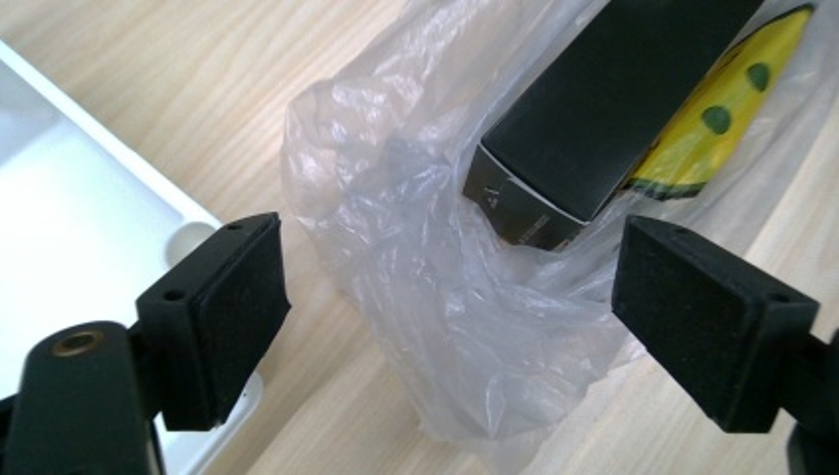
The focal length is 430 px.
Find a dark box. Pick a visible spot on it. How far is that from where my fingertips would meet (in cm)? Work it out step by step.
Where the fingertips would meet: at (458, 245), depth ≈ 11.2 cm
Dark box: at (560, 153), depth ≈ 15.3 cm
Ahead = object depth - fingertip depth = 15.3 - 11.2 = 4.1 cm
Right of the fingertips ≈ 4.1 cm
Down from the fingertips ≈ -3.2 cm
Distance = √(ahead² + right² + down²) = √(4.1² + 4.1² + (-3.2)²) = 6.6 cm
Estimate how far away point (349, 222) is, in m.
0.198
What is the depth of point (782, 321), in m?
0.065
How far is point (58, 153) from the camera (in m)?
0.211
